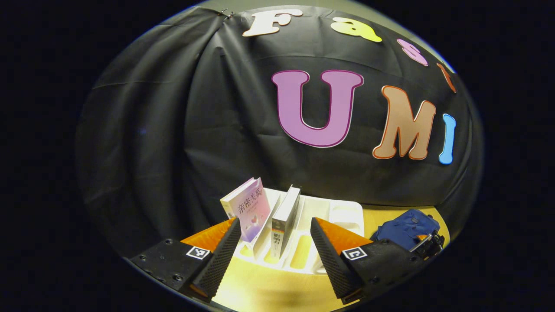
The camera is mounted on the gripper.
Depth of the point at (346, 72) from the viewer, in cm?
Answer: around 28.3 cm
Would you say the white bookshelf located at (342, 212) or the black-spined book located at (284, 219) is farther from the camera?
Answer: the white bookshelf
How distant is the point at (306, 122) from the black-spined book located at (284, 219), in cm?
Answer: around 36.1 cm
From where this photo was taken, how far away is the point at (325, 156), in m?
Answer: around 0.500 m
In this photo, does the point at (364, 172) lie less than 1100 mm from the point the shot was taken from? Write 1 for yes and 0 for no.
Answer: 1
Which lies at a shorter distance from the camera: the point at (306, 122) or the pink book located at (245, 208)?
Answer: the pink book located at (245, 208)
